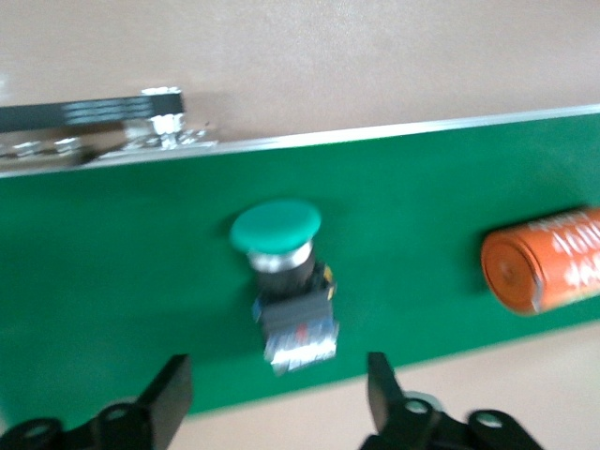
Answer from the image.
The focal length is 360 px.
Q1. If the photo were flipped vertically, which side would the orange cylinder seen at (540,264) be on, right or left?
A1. Right

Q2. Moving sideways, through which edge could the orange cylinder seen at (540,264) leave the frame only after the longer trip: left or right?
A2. Left

